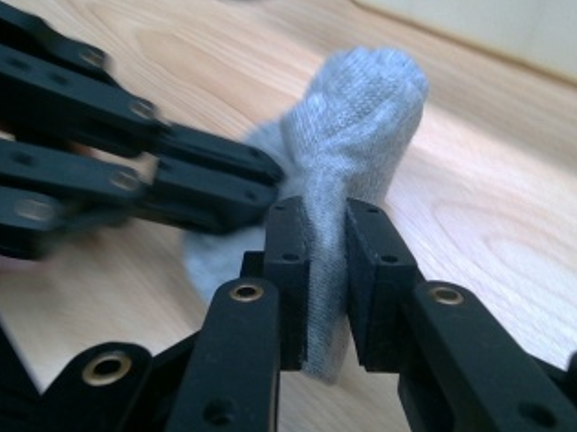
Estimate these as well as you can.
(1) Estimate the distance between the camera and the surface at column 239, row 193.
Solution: 0.107 metres
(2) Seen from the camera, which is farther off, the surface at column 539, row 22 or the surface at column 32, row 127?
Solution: the surface at column 539, row 22
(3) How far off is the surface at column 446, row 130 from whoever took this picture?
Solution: 0.163 metres
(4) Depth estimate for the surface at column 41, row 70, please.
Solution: 0.110 metres
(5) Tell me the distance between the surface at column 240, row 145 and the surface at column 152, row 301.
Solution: 0.067 metres
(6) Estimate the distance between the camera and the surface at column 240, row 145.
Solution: 0.117 metres
